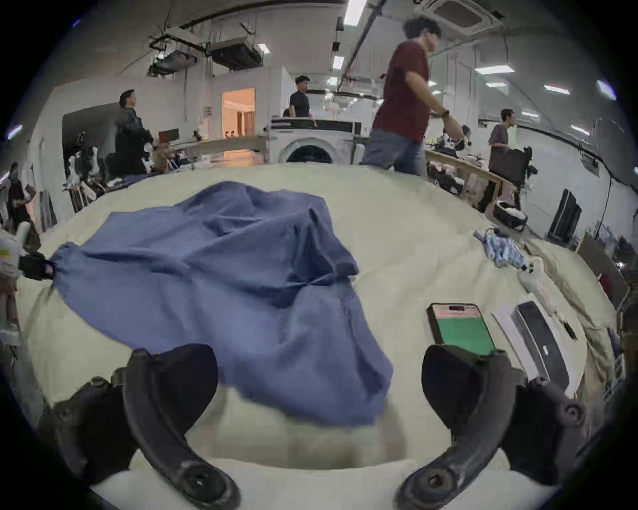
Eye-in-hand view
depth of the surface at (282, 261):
19.8 centimetres
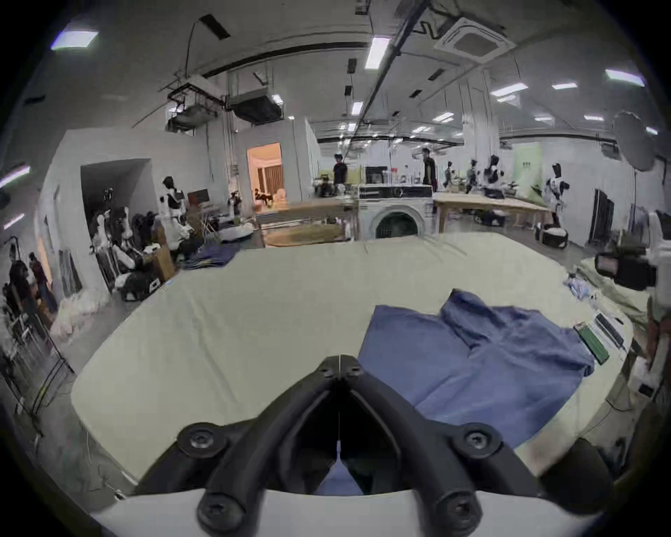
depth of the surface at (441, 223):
147.2 centimetres
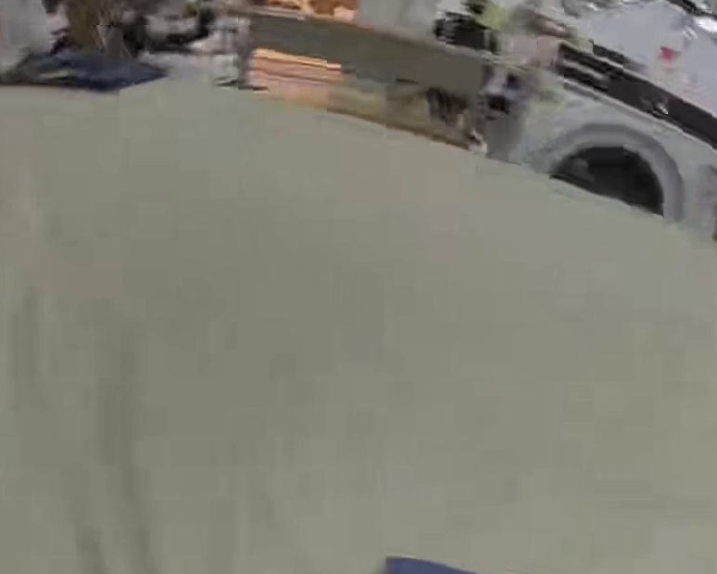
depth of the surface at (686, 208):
130.6 centimetres
